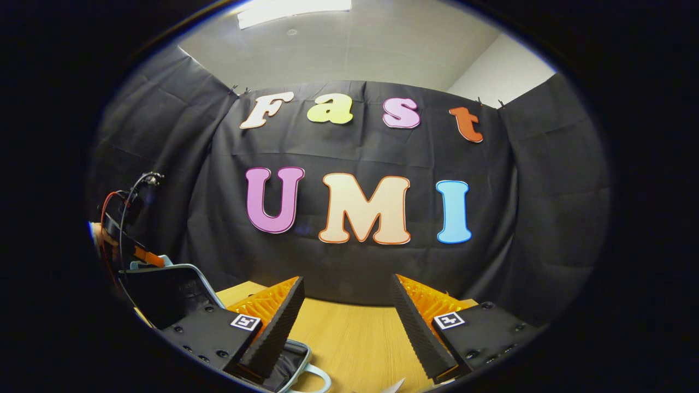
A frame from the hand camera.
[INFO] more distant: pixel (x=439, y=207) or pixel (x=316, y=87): Pixel (x=316, y=87)
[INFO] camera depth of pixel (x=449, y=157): 30.0 inches
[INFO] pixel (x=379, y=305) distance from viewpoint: 26.0 inches
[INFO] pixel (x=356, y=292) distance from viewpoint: 26.5 inches
